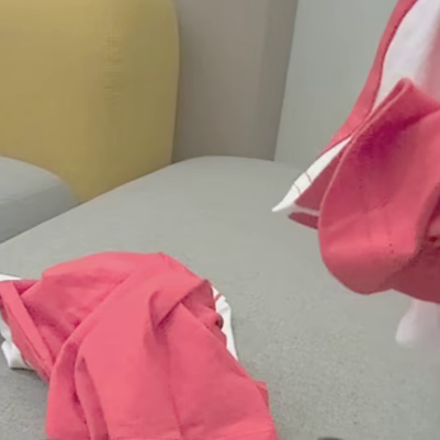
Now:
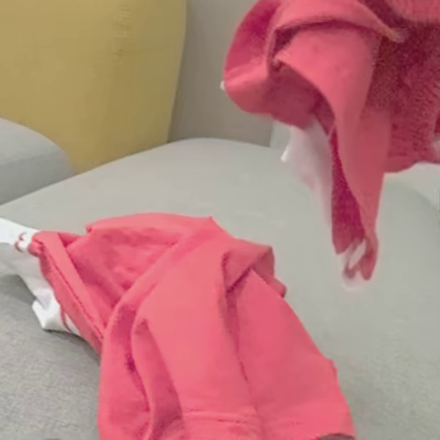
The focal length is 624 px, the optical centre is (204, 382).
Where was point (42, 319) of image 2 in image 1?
[9, 358]
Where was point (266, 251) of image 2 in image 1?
[201, 284]
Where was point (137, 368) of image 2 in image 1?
[80, 400]
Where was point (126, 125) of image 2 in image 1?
[125, 152]
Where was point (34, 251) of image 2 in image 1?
out of view
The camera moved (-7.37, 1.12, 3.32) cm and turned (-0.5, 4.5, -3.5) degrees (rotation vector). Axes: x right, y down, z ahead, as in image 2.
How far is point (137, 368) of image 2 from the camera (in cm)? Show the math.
Match in image 1: (80, 400)
Lens distortion: small
Without the rotation = (80, 400) rotated by (0.5, -4.5, 3.5) degrees = (27, 386)
Disparity in x = 27 - 137 = -110 px
Pixels from centre = 27 - 204 = -177 px
Depth = (focal length × move right - pixels from centre × move ahead) / disparity = (624 × (-7.37) - (-177) × 3.32) / (-110) = (-4598.88 - (-587.64)) / (-110) = -4011.24 / (-110) = 36.5 cm
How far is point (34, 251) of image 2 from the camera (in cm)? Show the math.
Match in image 1: out of view, so can't triangulate
Estimated depth ≈ 40.3 cm
